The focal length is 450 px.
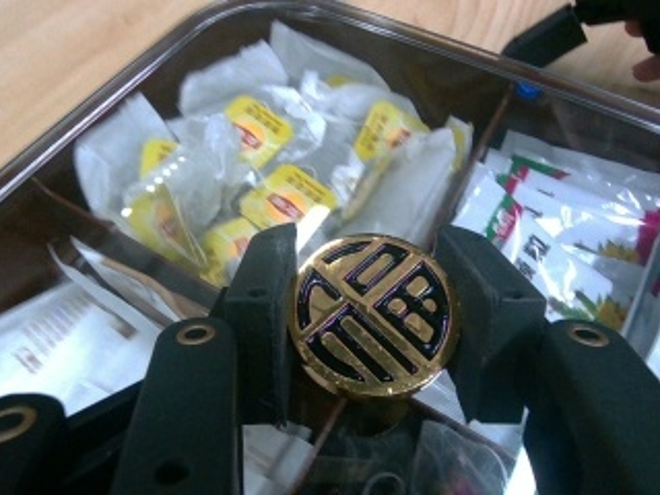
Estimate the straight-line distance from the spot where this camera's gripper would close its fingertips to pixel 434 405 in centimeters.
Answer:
3.8

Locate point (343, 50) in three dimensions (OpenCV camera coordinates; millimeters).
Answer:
(6, -85, 193)

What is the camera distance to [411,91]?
0.20 metres

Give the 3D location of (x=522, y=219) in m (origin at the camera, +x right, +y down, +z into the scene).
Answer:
(0.058, -0.008, 0.136)

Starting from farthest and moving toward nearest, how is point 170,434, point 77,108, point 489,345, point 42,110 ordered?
point 42,110
point 77,108
point 489,345
point 170,434

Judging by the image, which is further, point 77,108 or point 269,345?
point 77,108

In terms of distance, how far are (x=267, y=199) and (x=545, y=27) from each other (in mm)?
174

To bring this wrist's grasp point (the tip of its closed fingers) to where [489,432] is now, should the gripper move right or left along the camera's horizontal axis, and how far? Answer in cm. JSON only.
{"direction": "right", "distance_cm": 3.1}

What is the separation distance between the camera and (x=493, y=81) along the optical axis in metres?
0.17

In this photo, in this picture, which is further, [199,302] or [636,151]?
[636,151]

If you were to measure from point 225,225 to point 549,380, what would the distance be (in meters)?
0.12

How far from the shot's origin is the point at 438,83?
0.606 ft

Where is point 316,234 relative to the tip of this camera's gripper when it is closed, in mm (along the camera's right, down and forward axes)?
(-13, -13, 55)

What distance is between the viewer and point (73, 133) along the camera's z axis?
0.498 feet

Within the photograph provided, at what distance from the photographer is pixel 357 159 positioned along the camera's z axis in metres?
0.19

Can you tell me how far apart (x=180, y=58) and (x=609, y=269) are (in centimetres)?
17.6

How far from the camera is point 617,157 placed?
169 millimetres

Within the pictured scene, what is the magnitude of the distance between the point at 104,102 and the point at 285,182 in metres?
0.07

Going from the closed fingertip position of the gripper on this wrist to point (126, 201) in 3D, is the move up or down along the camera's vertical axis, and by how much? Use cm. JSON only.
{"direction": "up", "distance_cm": 2.3}

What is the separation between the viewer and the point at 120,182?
5.98 inches

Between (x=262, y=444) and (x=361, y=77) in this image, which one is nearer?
(x=262, y=444)

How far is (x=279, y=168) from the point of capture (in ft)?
0.58

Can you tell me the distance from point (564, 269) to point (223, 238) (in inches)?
4.37

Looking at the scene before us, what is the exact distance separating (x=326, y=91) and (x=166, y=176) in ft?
0.28

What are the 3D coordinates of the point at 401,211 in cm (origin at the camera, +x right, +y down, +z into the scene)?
(2.2, -1.1, 14.3)

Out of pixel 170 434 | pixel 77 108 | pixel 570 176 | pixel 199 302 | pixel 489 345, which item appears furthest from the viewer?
pixel 570 176

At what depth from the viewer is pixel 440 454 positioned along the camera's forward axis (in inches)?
4.27
